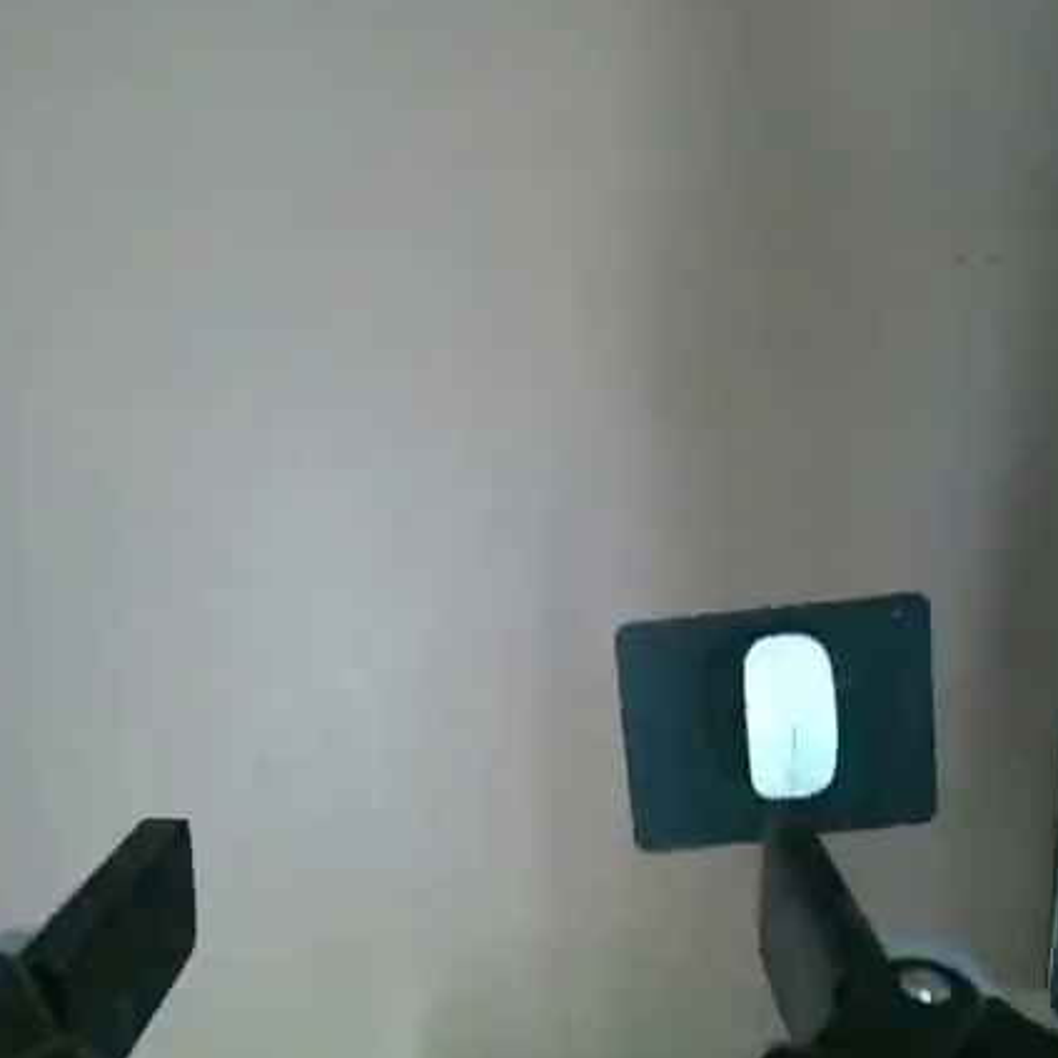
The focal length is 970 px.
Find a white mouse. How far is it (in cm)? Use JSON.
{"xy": [789, 712], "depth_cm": 62.3}
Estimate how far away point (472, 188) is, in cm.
58.8
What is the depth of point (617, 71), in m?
0.577
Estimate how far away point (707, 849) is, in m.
0.660
